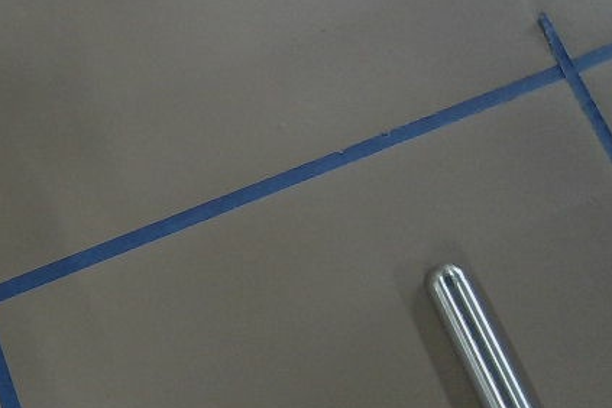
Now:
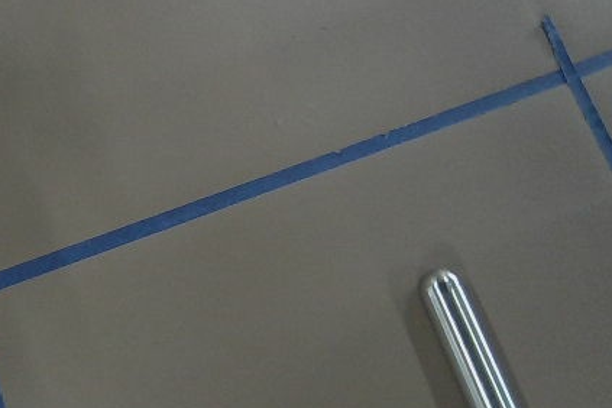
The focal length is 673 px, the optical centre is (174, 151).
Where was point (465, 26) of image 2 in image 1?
[463, 25]
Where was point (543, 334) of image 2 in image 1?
[550, 327]
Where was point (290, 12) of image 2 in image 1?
[290, 16]
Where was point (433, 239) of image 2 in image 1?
[438, 235]
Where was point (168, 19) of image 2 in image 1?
[171, 26]
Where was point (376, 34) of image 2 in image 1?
[376, 35]
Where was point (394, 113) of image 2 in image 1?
[396, 112]
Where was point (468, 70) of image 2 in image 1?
[467, 68]
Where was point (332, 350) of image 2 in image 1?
[342, 348]
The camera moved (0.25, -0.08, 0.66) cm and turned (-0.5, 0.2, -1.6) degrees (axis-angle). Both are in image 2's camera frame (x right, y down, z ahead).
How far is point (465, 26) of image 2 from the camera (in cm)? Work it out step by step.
Same point in image 1: (463, 25)
Lens distortion: small
Without the rotation = (463, 25) rotated by (0.5, -0.2, 1.6) degrees = (464, 27)
Shift in x = 464 − 465 = -1 px, too small to triangulate
Estimated depth ≈ 43.1 cm
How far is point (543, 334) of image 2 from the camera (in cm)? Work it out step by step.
Same point in image 1: (550, 327)
Lens distortion: small
Without the rotation = (550, 327) rotated by (0.5, -0.2, 1.6) degrees = (541, 331)
Shift in y = 331 − 334 = -3 px, too small to triangulate
Estimated depth ≈ 39.3 cm
